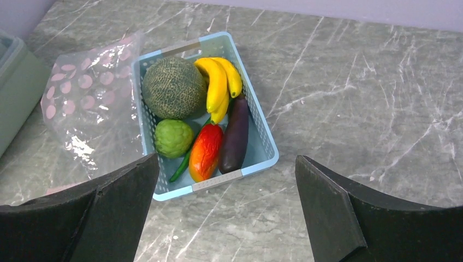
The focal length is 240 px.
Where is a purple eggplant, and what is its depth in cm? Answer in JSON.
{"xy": [233, 147], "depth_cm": 40.0}
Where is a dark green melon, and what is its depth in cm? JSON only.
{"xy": [174, 87], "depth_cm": 40.7}
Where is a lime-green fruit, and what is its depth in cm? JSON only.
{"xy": [174, 135], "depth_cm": 41.5}
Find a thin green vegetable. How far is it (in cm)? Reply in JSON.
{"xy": [182, 167], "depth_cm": 44.7}
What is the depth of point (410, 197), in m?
0.408
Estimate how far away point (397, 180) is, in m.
0.421
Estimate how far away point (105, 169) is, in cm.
43.2
